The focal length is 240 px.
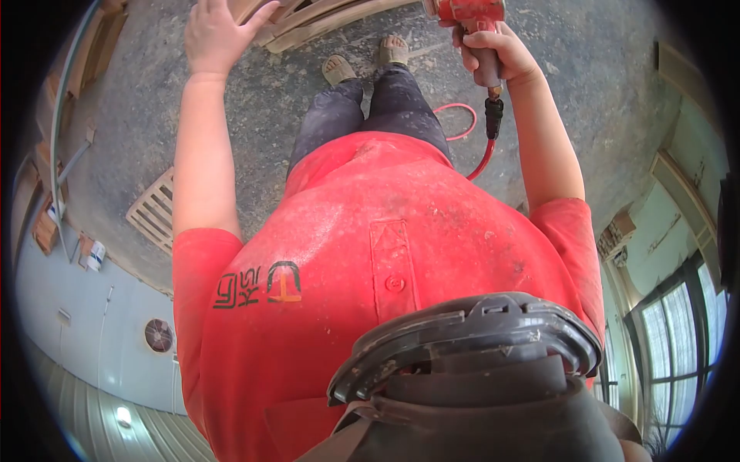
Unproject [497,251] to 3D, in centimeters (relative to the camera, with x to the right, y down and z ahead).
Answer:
(9.3, 1.4, 16.3)

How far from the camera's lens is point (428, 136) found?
17.57 inches

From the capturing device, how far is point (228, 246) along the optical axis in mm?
212

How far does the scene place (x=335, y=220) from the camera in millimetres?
174

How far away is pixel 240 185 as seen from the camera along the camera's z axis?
1311mm

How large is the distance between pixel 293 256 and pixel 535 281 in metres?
0.181

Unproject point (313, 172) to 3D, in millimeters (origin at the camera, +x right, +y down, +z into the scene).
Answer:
(-92, -91, 340)

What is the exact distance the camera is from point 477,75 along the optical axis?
24.0 cm

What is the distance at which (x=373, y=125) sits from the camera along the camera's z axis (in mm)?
470

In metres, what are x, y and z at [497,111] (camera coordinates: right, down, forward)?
(0.180, -0.179, 0.281)

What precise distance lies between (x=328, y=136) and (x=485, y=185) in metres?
1.383

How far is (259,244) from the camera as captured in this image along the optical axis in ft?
0.550

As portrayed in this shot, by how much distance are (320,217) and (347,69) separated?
92.9cm

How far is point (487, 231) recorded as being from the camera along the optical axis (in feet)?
0.553

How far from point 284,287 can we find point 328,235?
0.158ft

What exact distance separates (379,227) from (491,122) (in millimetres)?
269

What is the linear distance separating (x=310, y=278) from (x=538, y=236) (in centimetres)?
20.3

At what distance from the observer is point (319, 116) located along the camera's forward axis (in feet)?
1.747
